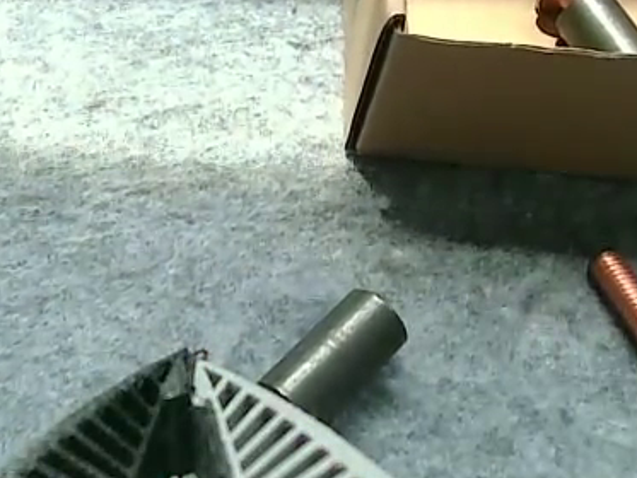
Give me the range from the camera to the box at column 511, row 110.
A. 204 mm
B. 682 mm
C. 373 mm
D. 111 mm
-> A. 204 mm
What is the depth value of the loose sleeve at column 340, row 350?
A. 269 mm
B. 175 mm
-> B. 175 mm
Which is the more faraway one, the spot at column 393, row 379 or the spot at column 477, row 31?
A. the spot at column 477, row 31
B. the spot at column 393, row 379
-> A. the spot at column 477, row 31
Would you say the spot at column 439, row 29 sits under 300 mm away from the camera?
A. No
B. Yes
-> B. Yes
Which of these two is further from the camera: the spot at column 489, row 151, the spot at column 436, row 386?
A. the spot at column 489, row 151
B. the spot at column 436, row 386
-> A. the spot at column 489, row 151
depth from camera for the spot at column 521, row 214
A. 112 mm
B. 221 mm
-> B. 221 mm
